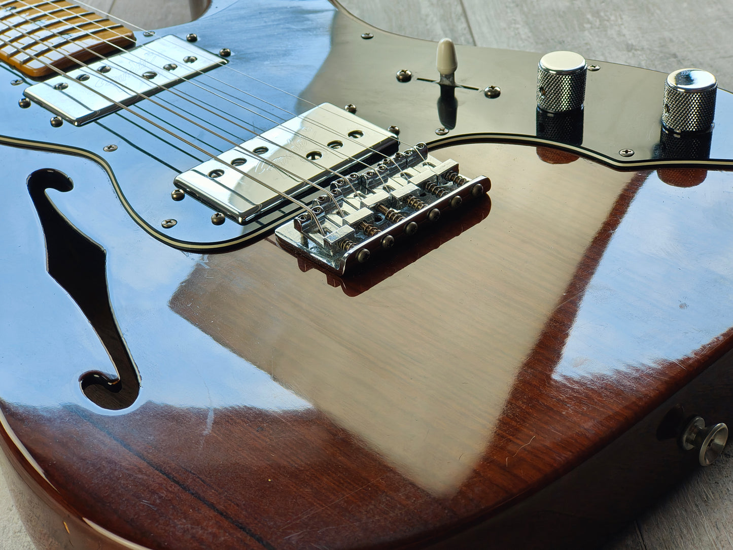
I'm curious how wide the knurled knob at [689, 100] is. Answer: 2.1 centimetres
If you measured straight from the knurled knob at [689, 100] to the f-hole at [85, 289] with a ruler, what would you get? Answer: 20.4 centimetres
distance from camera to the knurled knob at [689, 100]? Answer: 34.2 centimetres
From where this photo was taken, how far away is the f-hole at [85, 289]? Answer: 33.8 centimetres
